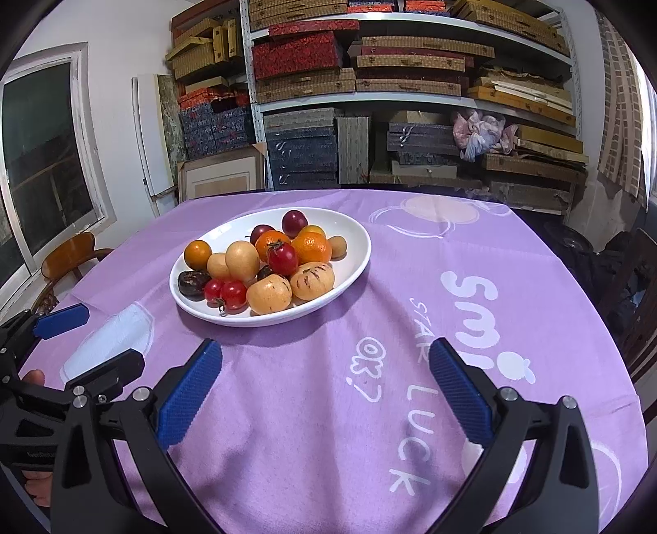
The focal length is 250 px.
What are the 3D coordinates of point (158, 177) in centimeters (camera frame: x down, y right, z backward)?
(-59.1, -105.6, -126.9)

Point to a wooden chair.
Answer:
(69, 258)

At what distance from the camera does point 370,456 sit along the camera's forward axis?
0.134 m

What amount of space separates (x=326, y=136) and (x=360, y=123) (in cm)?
19.7

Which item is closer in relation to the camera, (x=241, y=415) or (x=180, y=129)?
(x=241, y=415)

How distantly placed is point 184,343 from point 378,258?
256 millimetres

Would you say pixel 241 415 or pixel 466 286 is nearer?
pixel 241 415

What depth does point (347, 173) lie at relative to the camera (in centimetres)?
130.6

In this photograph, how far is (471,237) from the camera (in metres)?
0.356

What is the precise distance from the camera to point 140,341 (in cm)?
23.4

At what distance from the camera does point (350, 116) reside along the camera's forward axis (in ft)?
3.846

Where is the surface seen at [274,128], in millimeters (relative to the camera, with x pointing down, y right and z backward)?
(-787, -276, -1228)

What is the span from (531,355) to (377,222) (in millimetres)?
324

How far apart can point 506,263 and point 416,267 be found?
0.142 m

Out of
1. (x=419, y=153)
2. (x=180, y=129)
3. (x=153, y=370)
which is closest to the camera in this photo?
(x=153, y=370)

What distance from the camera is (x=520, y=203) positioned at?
3.254ft

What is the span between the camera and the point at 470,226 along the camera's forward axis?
0.388 metres

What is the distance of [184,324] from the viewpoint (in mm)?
257
